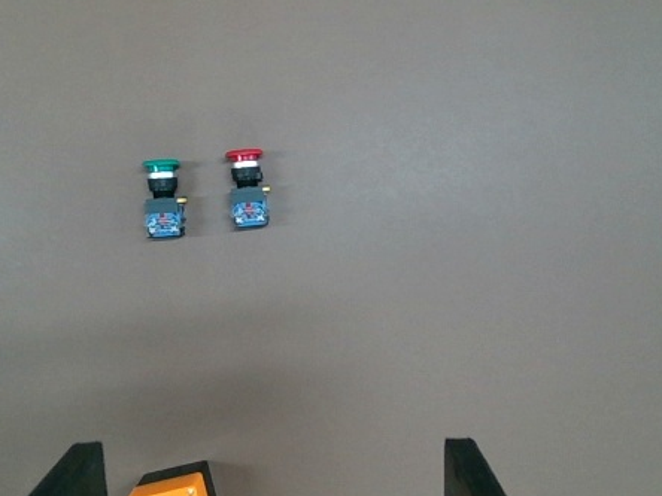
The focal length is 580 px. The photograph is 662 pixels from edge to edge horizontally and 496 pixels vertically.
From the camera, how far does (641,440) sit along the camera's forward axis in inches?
24.24

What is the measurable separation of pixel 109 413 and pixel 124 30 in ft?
1.324

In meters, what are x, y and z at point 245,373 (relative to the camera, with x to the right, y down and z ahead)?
(-0.091, 0.132, 0.607)

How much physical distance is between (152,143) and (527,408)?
1.577 ft

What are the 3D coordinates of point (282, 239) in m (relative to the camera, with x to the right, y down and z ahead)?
(-0.051, -0.009, 0.602)

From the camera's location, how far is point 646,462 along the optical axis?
0.617m

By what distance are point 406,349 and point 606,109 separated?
12.73 inches

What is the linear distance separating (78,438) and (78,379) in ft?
0.211

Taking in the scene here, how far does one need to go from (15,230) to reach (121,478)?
0.944 feet

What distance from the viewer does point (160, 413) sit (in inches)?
23.90

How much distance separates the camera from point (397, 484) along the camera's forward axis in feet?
2.015

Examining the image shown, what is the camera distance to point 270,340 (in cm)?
60.6

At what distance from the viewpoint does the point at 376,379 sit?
0.609 metres

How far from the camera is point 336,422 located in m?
0.611

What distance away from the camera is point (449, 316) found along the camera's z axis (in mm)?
607

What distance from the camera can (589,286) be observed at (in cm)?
60.8

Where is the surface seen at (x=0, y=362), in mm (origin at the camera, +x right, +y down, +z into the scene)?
(-352, 123, 602)

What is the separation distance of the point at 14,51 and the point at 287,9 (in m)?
0.290
